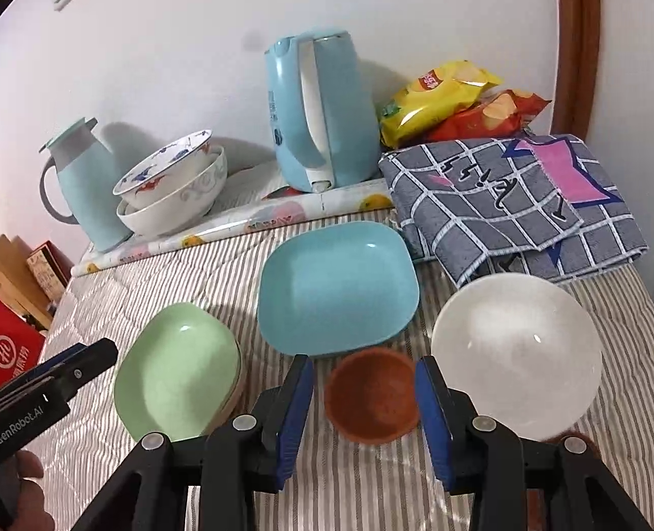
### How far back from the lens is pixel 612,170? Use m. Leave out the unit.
0.340

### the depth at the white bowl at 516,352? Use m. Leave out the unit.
0.198

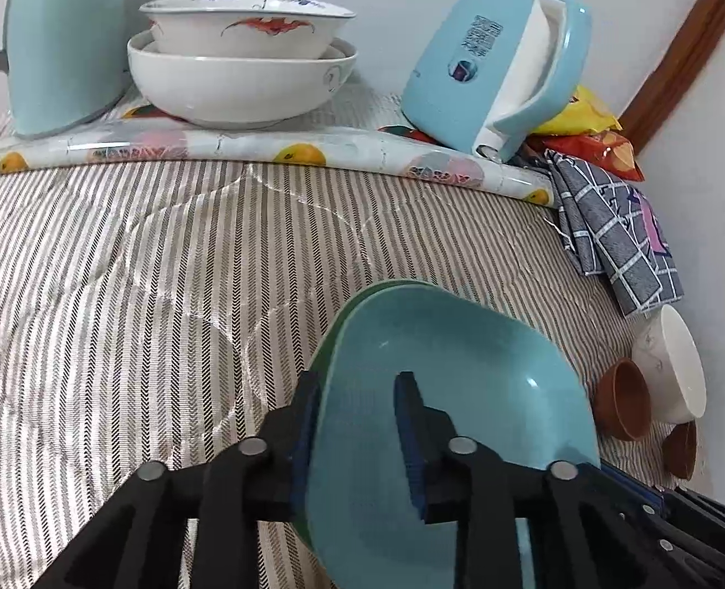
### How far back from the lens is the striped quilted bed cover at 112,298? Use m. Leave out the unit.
0.148

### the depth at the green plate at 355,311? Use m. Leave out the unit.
0.142

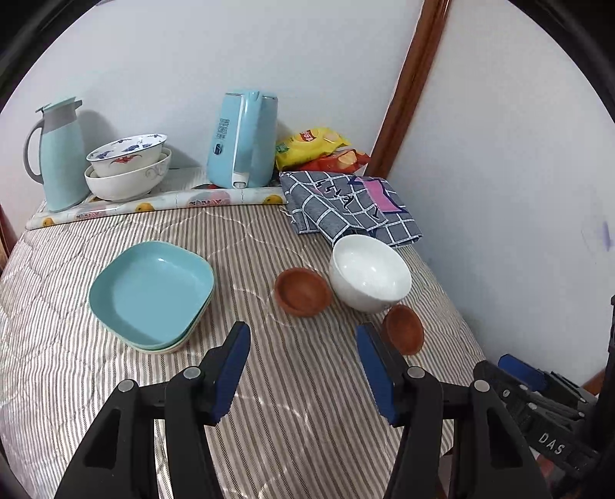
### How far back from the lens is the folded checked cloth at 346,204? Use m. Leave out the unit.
0.445

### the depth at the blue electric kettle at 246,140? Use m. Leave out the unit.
0.332

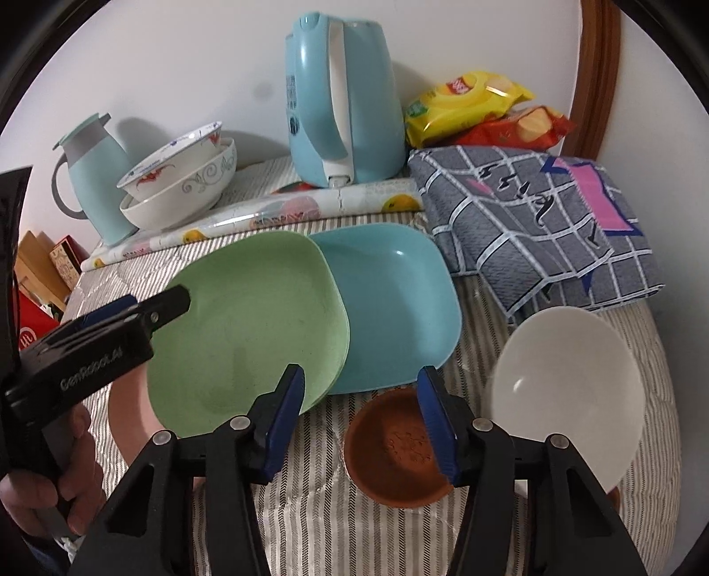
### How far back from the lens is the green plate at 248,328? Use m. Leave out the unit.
0.182

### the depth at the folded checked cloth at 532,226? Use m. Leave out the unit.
0.197

